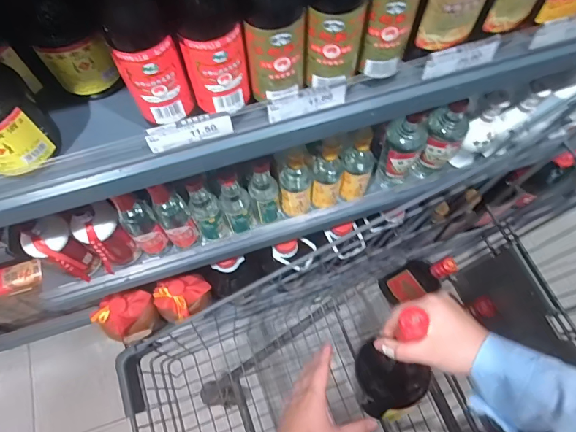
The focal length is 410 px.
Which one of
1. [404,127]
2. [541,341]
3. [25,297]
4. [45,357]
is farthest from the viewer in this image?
[45,357]

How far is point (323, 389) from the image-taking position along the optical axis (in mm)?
471

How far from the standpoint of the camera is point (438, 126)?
2.399ft

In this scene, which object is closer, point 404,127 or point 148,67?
point 148,67

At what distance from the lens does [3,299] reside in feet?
3.112

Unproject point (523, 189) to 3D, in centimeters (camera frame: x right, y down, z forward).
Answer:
(36.5, -4.1, 63.1)

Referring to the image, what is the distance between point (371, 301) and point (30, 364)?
101.1cm

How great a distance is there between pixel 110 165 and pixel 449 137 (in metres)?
0.573

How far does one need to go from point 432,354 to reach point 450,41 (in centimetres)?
37.4

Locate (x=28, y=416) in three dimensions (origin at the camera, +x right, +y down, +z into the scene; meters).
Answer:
(-0.718, 0.556, 1.129)

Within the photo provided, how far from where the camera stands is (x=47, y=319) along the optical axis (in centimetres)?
110.4

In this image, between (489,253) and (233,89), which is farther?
(489,253)

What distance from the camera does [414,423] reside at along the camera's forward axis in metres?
0.773

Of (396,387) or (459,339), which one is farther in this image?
(396,387)

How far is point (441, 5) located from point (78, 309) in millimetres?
1079

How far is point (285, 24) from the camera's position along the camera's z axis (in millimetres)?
419

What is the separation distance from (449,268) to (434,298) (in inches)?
11.17

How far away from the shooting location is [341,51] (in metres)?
0.452

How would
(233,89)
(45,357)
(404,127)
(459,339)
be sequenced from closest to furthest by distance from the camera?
1. (459,339)
2. (233,89)
3. (404,127)
4. (45,357)

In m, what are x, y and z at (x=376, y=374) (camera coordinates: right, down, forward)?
(0.106, 0.191, 0.489)

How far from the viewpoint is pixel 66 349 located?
118.9 cm

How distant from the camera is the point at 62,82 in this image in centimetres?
49.8

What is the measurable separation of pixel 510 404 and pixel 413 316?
11.3 centimetres
